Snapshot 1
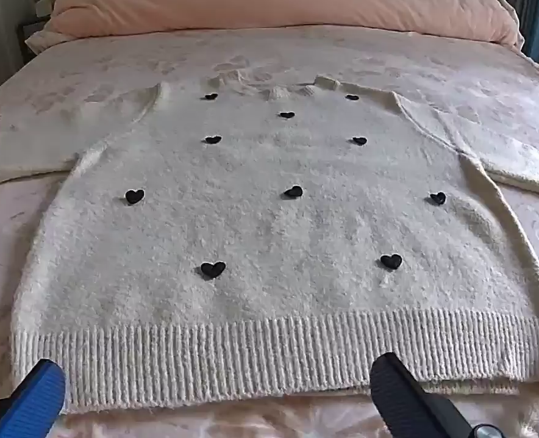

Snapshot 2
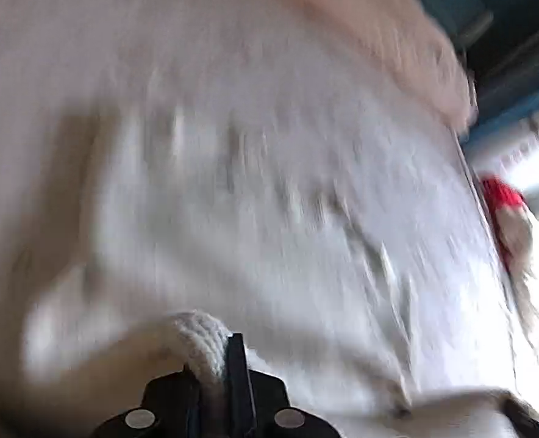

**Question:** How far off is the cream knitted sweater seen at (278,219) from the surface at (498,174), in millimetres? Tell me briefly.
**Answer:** Estimated: 2228mm.

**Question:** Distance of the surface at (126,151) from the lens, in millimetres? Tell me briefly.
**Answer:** Looks like 336mm.

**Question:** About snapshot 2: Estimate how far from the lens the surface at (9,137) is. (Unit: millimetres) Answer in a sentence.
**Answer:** I'd estimate 263mm.

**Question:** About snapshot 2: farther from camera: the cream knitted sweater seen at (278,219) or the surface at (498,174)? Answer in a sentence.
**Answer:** The surface at (498,174) sits farther back.

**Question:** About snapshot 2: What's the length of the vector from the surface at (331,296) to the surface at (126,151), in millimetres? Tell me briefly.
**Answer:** Best guess: 291mm.

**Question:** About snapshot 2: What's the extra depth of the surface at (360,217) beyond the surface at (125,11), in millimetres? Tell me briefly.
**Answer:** Around 159mm, I think.

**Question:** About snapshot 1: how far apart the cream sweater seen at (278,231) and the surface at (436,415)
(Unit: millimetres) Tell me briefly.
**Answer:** ~268mm

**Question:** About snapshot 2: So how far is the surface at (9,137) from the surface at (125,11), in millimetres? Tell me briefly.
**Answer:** Somewhere around 283mm.

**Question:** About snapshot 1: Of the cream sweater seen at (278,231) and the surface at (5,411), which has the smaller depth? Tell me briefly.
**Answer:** the surface at (5,411)

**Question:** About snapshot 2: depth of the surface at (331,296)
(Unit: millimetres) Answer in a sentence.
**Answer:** It's roughly 455mm from the lens.

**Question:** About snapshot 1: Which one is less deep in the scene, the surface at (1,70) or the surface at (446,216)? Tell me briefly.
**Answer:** The surface at (446,216), by the look of it.

